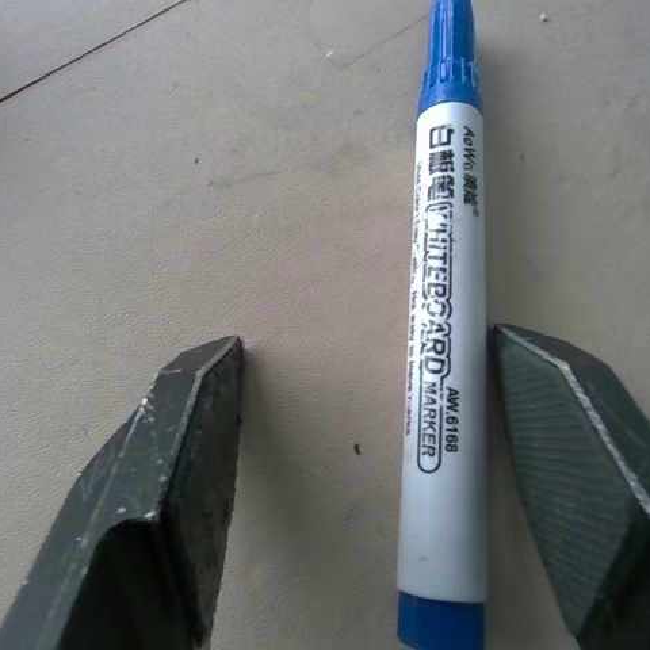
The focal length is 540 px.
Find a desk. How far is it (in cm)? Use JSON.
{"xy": [91, 203], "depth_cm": 12.3}
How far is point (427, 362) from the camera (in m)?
0.09
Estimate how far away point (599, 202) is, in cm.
10.9
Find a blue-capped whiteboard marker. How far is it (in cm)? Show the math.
Location: (446, 325)
Edge pixels: (409, 324), (486, 326)
Size in pixels = sqrt((486 - 409)^2 + (326 - 324)^2) = 77 px
Physical size: about 1.3 cm
Distance = focal length * physical size / size in pixels = 540 * 1.3 / 77 = 9.1 cm
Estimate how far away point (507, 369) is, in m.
0.09
